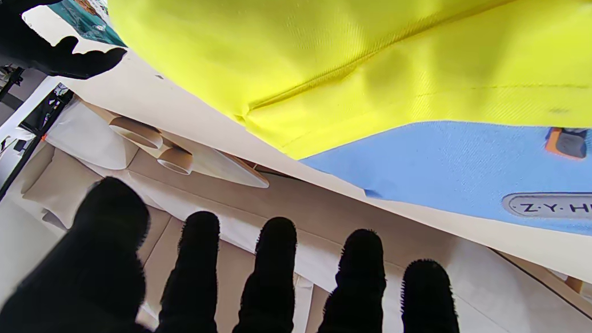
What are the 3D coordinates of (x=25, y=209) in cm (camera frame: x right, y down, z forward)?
(-82.6, 13.1, 85.9)

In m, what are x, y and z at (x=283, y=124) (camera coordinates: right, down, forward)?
(-0.010, -0.031, 0.239)

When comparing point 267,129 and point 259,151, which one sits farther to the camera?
point 259,151

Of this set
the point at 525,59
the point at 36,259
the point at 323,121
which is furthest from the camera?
the point at 36,259

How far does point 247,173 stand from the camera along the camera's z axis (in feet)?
2.314

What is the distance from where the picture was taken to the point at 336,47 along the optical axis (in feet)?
0.561

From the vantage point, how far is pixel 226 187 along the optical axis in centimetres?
72.9

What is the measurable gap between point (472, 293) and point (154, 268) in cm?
63.7

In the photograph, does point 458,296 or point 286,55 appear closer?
point 286,55

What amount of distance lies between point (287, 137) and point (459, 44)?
5.53 inches

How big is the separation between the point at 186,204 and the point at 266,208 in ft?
0.722

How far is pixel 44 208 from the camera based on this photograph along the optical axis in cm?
85.4

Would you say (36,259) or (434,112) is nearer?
(434,112)

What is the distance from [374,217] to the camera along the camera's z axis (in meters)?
0.597

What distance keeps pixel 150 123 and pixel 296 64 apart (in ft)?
2.296

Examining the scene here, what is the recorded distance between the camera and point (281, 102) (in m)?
0.218

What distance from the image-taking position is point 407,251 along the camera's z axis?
55.9cm

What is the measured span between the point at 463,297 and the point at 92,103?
1067 millimetres

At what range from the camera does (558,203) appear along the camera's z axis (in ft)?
0.638

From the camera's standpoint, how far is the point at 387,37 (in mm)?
153

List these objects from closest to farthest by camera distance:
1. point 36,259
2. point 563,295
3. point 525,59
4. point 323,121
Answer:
point 525,59 < point 323,121 < point 563,295 < point 36,259

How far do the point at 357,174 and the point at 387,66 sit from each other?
0.153 metres

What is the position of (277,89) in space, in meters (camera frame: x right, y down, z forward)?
(-0.013, -0.052, 0.216)
